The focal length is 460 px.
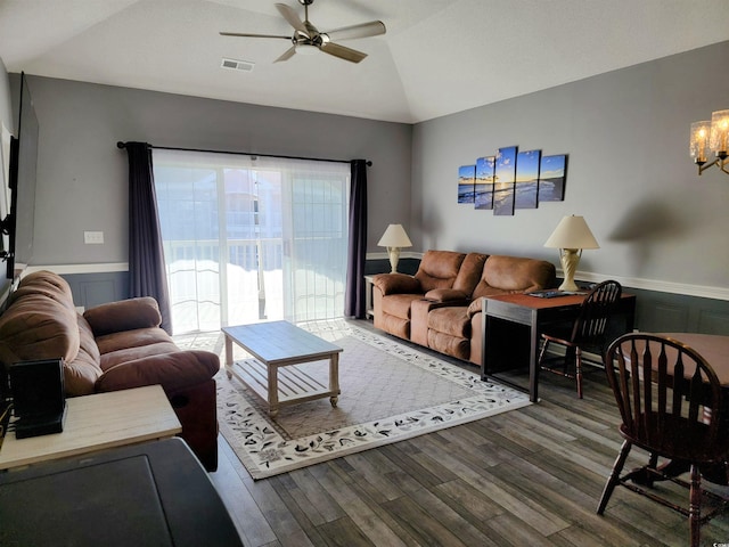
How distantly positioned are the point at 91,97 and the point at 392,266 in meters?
3.73

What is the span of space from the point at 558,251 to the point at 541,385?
1.46 meters

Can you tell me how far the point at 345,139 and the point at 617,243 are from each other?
344 centimetres

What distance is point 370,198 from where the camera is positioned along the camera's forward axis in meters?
6.21

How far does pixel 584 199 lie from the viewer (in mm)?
4309

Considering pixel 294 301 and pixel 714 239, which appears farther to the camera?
pixel 294 301

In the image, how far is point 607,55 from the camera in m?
3.85

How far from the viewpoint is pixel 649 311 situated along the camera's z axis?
3873 millimetres

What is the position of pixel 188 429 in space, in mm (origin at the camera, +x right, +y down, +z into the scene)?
(-886, 783, 2324)

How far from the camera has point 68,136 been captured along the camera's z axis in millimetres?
4488

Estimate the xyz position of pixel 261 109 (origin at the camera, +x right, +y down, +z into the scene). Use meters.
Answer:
(-1.20, -1.91, 5.38)

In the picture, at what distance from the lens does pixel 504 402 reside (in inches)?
134

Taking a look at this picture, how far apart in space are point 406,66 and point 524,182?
1.86 m

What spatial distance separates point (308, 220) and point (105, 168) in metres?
2.24

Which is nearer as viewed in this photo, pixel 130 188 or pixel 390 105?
pixel 130 188

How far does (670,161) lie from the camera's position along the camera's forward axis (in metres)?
3.67

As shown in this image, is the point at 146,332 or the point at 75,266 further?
the point at 75,266

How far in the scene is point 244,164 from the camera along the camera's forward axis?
5.29 meters

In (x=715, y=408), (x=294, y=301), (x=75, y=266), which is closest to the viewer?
(x=715, y=408)

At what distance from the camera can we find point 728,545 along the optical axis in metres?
1.92

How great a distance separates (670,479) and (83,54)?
532 centimetres

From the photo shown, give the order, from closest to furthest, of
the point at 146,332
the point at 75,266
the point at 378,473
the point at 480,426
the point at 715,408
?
the point at 715,408
the point at 378,473
the point at 480,426
the point at 146,332
the point at 75,266

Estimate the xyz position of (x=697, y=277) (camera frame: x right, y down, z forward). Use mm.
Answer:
(2558, 31, 3545)
